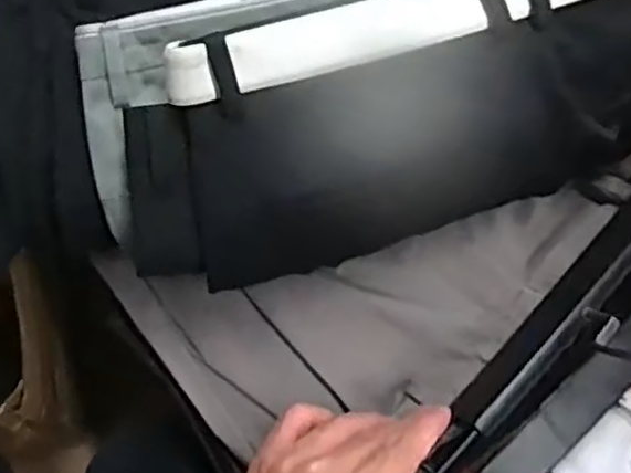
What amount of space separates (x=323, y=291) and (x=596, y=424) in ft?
0.624

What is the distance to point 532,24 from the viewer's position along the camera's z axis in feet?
1.427

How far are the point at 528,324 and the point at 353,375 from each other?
0.115m

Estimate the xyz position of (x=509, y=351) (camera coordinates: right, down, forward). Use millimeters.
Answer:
(113, 68, 468)

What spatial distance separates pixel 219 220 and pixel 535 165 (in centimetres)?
20.2

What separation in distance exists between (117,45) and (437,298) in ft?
0.889

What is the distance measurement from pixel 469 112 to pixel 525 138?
40 mm

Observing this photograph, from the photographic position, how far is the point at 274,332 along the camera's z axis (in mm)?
493

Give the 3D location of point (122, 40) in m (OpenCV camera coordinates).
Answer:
(-0.114, -0.115, 0.400)

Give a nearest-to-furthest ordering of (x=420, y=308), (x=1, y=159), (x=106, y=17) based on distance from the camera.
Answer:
1. (x=106, y=17)
2. (x=1, y=159)
3. (x=420, y=308)

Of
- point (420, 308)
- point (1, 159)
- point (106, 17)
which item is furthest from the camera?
point (420, 308)

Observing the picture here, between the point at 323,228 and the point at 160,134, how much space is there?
11.8 cm

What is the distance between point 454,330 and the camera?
20.03 inches

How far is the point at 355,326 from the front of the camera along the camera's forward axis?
1.662 feet

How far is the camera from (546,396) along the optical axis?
510 mm

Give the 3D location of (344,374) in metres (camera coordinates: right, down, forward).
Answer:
(0.015, 0.091, 0.499)

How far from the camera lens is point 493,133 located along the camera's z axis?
45.6 centimetres

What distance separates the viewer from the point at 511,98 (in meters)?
0.449

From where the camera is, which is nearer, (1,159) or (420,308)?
(1,159)

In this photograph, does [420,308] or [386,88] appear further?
[420,308]

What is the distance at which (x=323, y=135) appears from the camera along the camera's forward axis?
425mm

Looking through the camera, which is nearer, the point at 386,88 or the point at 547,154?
the point at 386,88

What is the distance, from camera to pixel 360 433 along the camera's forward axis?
0.432 meters
